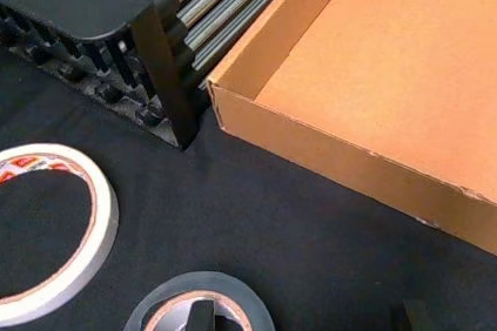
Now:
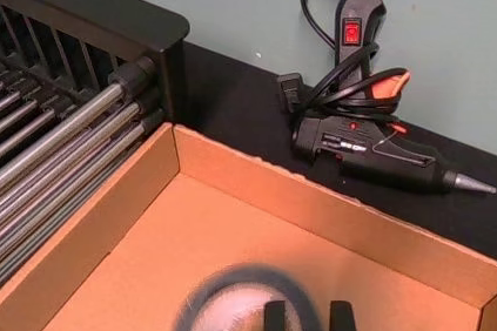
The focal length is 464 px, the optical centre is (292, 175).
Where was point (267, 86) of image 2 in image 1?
out of view
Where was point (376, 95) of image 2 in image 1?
out of view
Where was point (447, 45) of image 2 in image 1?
out of view
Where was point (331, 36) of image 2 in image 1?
out of view
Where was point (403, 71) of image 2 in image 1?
out of view
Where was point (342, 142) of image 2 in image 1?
out of view
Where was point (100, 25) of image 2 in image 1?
out of view
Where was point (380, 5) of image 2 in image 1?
out of view
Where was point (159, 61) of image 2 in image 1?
out of view
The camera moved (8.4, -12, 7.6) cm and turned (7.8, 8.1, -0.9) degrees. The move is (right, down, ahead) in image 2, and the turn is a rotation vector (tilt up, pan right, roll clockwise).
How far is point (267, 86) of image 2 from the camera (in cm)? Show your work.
In image 1: out of view, so can't triangulate
Depth by eye ~ 34.8 cm
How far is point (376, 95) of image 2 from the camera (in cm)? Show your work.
In image 1: out of view, so can't triangulate
Depth by eye ~ 27.4 cm
